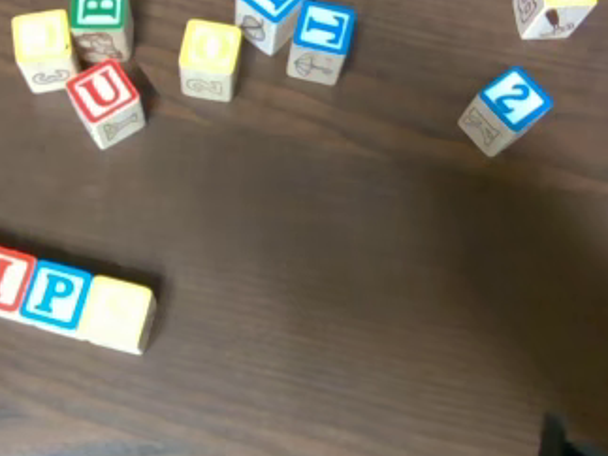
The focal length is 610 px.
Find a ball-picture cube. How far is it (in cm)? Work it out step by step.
Location: (512, 104)
Endpoints: (484, 89), (523, 132)
Size in pixels = √((523 − 484)² + (132 − 89)²) = 58 px
Actual size ≈ 3.1 cm
Depth = focal length × actual size ÷ size in pixels = 610 × 3.1 ÷ 58 = 32.6 cm
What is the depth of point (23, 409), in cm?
31.3
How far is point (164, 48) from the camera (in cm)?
36.0
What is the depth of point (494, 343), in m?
0.322
